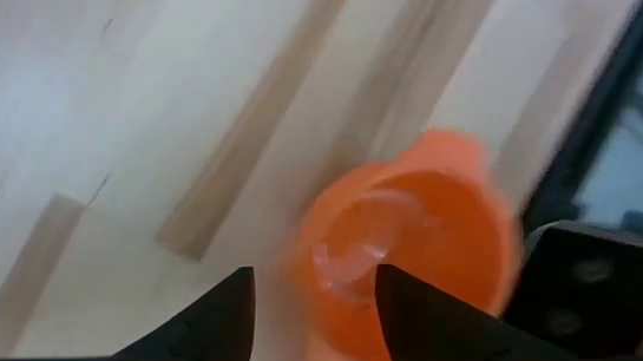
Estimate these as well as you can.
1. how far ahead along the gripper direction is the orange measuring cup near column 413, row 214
Roughly 1.4 centimeters ahead of the tips.
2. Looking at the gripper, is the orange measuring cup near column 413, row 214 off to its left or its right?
Easy: right.
